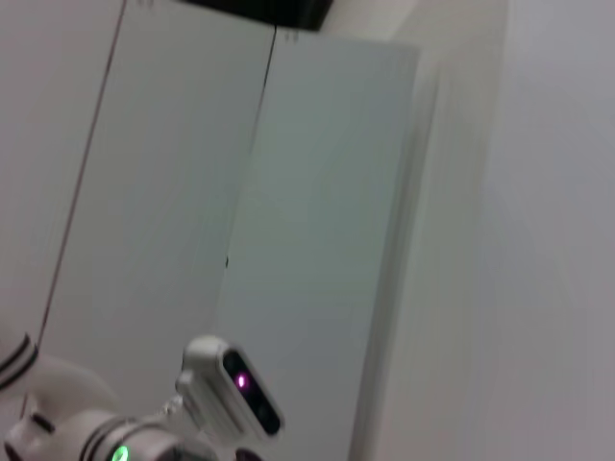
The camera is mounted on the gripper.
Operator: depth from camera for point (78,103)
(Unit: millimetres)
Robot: Close to 1457 millimetres.
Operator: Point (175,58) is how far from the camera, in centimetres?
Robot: 148.8 centimetres from the camera.
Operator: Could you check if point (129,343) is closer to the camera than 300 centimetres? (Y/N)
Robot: Y
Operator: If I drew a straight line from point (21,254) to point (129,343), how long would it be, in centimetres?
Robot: Looks like 33.1 centimetres.
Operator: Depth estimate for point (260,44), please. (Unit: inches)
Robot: About 58.5 inches from the camera.
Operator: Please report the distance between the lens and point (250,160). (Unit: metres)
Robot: I'd estimate 1.449 metres.
